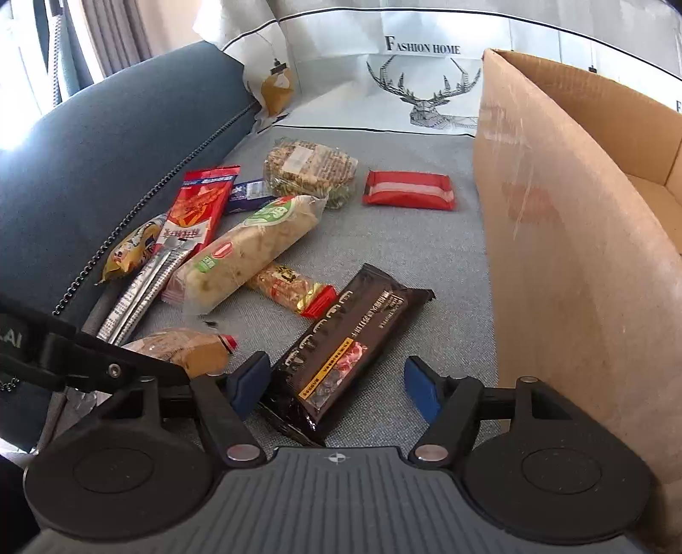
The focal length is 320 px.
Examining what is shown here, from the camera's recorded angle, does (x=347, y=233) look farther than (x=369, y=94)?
No

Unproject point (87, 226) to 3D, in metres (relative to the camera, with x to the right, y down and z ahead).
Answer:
(-0.208, -0.050, 0.202)

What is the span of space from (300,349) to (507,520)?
5.17 inches

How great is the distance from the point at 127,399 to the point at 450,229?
24.1 centimetres

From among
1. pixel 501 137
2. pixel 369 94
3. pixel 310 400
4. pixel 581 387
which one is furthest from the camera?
pixel 369 94

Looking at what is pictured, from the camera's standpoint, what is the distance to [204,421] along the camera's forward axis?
0.226ft

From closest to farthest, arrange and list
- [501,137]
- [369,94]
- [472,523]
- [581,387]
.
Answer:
[472,523] → [581,387] → [501,137] → [369,94]

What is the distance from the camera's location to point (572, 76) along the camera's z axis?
0.189 m

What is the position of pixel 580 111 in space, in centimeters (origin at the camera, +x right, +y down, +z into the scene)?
(24.5, -17.6, 21.3)

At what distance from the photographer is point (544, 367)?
10.1 centimetres

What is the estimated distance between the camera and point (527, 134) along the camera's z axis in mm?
124

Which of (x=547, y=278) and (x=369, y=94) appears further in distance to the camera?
(x=369, y=94)

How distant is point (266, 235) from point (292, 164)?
0.078 m

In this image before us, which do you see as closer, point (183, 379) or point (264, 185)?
point (183, 379)

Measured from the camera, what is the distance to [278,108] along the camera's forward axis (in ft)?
1.538

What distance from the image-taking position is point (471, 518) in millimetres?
38

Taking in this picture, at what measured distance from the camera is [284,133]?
38.4 centimetres

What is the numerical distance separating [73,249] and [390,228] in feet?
0.858

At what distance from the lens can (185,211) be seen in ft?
0.862

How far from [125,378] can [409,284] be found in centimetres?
17.4

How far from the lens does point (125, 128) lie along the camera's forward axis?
0.226 m

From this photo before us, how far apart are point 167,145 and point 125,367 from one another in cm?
28.4

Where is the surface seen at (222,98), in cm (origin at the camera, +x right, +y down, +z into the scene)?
(-15.8, -25.8, 36.2)
